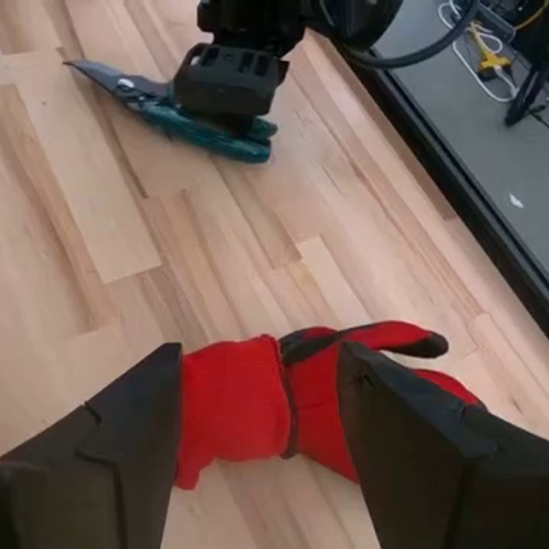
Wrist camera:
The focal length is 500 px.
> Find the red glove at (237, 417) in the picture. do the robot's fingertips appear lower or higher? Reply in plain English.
The robot's fingertips are higher in the picture.
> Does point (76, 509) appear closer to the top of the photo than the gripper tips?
No.
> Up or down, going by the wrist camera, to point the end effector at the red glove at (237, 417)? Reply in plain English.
Down, in the camera frame.
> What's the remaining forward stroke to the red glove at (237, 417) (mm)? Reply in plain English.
Approximately 114 millimetres.
